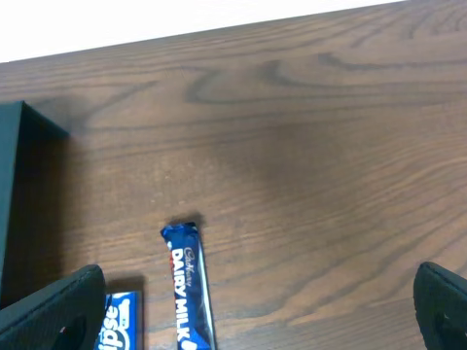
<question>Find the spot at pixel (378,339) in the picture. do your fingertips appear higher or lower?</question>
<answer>Higher.</answer>
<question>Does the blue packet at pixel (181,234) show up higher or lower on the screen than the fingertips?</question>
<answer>Higher.</answer>
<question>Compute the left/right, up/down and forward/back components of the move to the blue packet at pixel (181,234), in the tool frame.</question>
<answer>Left by 6.9 centimetres; down by 10.2 centimetres; forward by 17.0 centimetres.</answer>
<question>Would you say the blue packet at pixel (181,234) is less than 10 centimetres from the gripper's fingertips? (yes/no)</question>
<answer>No.</answer>
